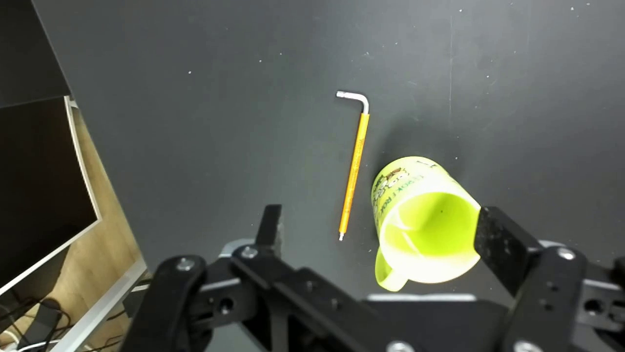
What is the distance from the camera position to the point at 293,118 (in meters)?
0.365

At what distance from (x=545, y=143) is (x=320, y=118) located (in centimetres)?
22.5

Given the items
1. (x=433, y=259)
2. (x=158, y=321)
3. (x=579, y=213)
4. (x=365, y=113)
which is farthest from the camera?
(x=579, y=213)

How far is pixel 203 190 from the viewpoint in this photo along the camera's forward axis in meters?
0.398

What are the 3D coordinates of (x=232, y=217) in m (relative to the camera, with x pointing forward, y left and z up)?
(0.407, 0.093, -0.046)

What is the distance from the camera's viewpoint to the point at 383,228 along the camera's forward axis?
29.4cm

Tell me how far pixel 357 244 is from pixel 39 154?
1028 mm

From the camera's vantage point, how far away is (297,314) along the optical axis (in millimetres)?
86

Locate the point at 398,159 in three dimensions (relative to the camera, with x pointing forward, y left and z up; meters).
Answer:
(0.371, -0.087, 0.019)

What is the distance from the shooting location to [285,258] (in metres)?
0.420

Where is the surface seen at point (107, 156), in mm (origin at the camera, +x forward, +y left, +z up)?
(394, 227, 23)

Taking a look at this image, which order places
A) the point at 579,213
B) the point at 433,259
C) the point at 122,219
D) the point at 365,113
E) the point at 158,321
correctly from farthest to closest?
1. the point at 122,219
2. the point at 579,213
3. the point at 365,113
4. the point at 433,259
5. the point at 158,321

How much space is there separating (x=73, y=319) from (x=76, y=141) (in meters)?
0.807

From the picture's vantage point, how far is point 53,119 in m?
1.076

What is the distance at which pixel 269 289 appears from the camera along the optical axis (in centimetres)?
9.3

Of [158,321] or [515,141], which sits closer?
[158,321]

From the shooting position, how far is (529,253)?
12.4 cm

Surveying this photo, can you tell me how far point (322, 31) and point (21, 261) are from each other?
3.295 ft

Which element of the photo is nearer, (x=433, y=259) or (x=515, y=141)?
(x=433, y=259)

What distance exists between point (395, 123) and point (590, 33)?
18.7 centimetres

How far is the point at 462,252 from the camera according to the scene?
12.14 inches

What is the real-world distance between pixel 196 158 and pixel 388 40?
0.754 feet

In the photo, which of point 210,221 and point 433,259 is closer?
point 433,259
